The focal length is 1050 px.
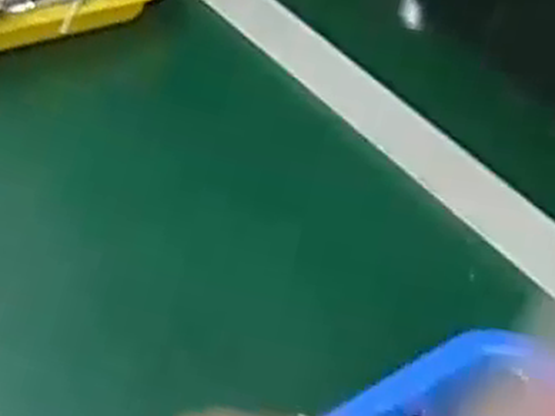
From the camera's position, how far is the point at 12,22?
66.6 centimetres

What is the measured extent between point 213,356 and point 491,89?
22.29 inches

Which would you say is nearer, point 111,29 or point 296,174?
point 296,174

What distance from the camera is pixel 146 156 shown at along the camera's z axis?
586mm

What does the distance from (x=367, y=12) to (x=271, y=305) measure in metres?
0.577

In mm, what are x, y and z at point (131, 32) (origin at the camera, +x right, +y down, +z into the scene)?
(-99, -120, 704)

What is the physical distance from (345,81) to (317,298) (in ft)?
0.654

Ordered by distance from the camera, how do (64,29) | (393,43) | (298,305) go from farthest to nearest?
(393,43) → (64,29) → (298,305)

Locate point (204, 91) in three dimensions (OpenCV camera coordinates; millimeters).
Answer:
(-43, -68, 610)

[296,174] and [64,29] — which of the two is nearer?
[296,174]

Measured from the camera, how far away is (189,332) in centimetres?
56.2

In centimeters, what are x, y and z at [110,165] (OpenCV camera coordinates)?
(-9.5, -2.4, 58.9)

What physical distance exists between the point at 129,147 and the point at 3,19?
0.148 m

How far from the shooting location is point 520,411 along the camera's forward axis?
0.266m

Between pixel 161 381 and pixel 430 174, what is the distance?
0.702 ft

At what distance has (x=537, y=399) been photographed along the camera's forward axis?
0.267 meters

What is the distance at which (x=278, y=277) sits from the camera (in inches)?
22.02

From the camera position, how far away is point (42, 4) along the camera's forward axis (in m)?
0.694

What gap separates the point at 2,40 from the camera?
662 mm

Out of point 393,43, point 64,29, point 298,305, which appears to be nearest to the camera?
point 298,305

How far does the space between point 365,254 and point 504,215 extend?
11.7 centimetres

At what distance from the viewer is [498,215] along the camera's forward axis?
0.635m
